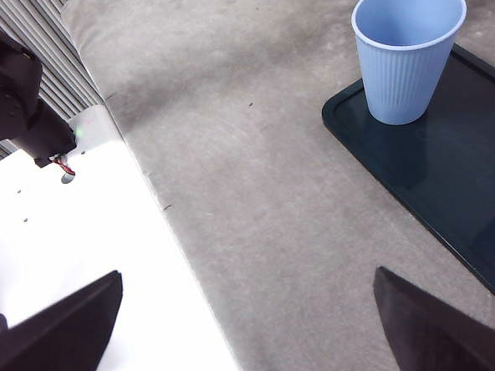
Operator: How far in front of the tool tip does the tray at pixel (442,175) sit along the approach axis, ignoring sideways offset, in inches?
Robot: roughly 8.5 inches
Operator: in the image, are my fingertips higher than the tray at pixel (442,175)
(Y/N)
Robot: N
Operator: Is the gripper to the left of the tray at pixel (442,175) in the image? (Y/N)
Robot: Y
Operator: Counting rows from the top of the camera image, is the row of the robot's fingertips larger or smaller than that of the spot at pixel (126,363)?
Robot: smaller
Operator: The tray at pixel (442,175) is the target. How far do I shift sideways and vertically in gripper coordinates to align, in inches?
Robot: 6.8 inches to the right / 1.5 inches down
